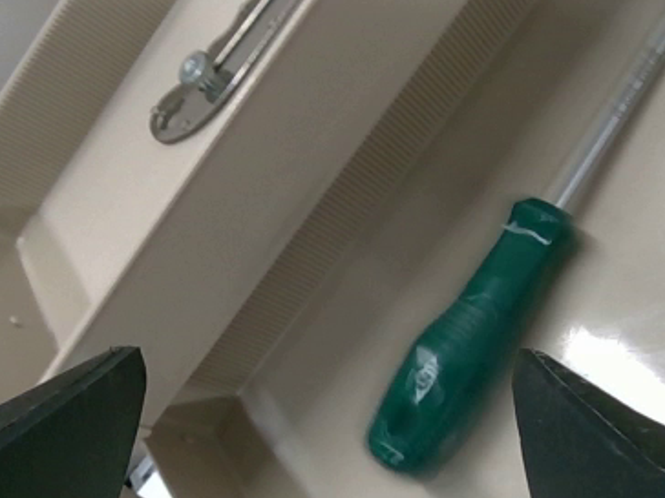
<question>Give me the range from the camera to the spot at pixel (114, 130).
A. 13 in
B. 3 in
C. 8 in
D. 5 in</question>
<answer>A.</answer>
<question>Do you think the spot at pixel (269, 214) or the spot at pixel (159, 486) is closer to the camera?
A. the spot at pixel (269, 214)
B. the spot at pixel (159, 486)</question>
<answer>A.</answer>
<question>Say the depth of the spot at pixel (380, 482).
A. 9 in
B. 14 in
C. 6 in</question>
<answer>A.</answer>
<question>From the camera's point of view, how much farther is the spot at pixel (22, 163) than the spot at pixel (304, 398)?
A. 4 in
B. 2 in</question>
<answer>B.</answer>
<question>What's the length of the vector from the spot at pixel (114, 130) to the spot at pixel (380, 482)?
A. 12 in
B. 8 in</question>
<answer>B.</answer>
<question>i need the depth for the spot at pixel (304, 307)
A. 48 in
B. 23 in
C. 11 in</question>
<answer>C.</answer>
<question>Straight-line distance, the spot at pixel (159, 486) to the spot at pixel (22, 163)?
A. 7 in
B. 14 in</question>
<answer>A.</answer>
